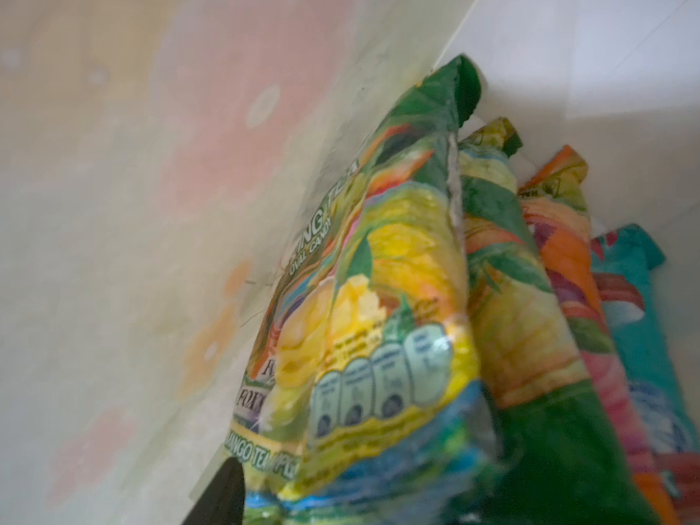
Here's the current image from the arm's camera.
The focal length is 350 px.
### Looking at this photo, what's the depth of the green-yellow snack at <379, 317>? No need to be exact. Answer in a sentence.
That's 3 inches.

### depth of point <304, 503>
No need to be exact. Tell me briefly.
3 inches.

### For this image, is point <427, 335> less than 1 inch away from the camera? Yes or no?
No.

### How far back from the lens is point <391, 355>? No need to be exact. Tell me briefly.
Roughly 3 inches.

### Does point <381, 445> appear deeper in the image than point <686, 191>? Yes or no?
No.

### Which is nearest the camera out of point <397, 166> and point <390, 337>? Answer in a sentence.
Point <390, 337> is the nearer one.

